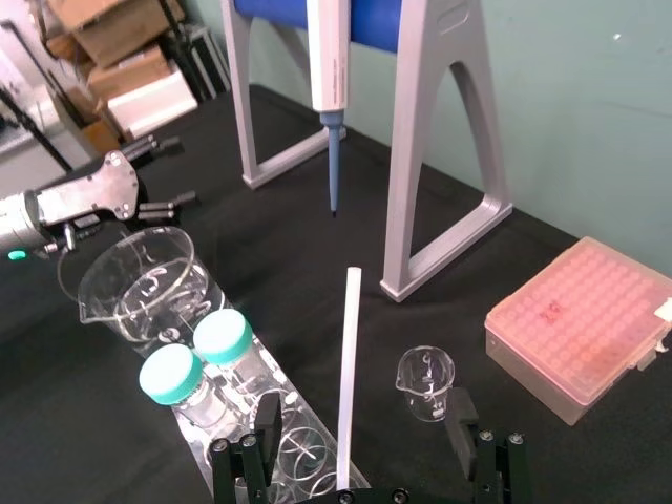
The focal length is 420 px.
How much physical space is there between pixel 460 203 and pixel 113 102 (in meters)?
1.531

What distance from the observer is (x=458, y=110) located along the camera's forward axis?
77.8 cm

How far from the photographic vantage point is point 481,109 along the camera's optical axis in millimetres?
322

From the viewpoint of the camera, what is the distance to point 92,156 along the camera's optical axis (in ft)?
4.099

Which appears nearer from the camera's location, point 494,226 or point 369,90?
point 494,226

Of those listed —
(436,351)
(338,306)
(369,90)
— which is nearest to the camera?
(436,351)

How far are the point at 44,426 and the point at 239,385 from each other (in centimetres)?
23.8

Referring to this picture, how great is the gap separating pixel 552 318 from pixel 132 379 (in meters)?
0.370

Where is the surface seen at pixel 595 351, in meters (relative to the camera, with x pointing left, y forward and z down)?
(-0.167, 0.267, 0.060)

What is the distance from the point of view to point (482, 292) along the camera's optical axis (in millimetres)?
376

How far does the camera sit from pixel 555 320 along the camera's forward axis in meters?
0.286

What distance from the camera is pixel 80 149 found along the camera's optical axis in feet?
3.769

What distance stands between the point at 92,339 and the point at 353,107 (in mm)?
856

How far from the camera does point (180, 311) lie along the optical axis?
312 millimetres

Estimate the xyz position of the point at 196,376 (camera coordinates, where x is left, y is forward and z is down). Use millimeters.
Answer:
(85, 244, 70)

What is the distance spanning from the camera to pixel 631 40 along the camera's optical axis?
50.2cm

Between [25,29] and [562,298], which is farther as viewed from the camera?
[25,29]

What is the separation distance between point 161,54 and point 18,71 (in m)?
1.088

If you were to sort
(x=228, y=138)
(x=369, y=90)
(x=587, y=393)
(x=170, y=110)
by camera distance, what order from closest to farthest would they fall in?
(x=587, y=393) < (x=228, y=138) < (x=369, y=90) < (x=170, y=110)

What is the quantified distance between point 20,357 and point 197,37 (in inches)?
53.26

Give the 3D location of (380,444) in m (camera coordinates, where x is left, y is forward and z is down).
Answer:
(-0.030, 0.306, 0.138)

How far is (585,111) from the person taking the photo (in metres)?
0.600

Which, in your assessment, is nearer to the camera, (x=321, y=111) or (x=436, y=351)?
(x=436, y=351)
